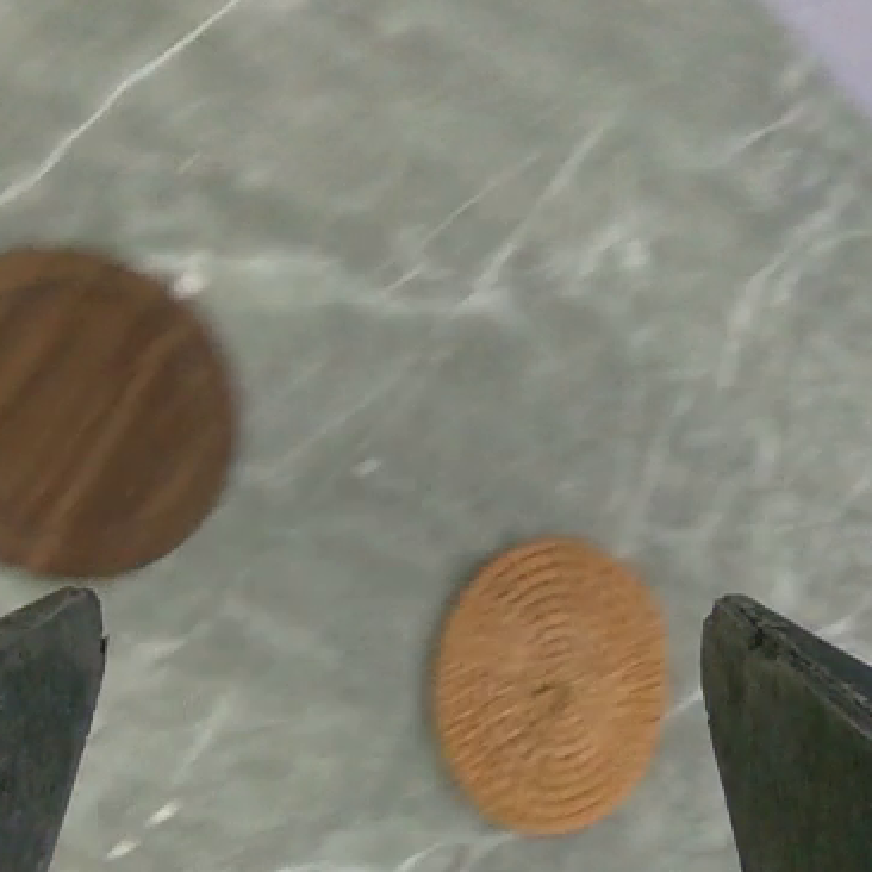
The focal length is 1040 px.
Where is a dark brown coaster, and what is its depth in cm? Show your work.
Location: (60, 408)
Edges: (15, 562), (114, 264)
Apparent span = sqrt((114 - 15)**2 + (562 - 264)**2) = 314 px
Physical span ~ 8.5 cm
Depth = focal length * physical span / apparent span = 1040 * 8.5 / 314 = 28.2 cm
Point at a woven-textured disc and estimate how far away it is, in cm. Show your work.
Location: (551, 651)
Edges: (550, 539), (550, 832)
Apparent span = 832 - 539 = 293 px
Physical span ~ 9.8 cm
Depth = focal length * physical span / apparent span = 1040 * 9.8 / 293 = 34.8 cm
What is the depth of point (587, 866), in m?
0.357
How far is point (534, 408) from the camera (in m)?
0.360
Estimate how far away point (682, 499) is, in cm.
39.3
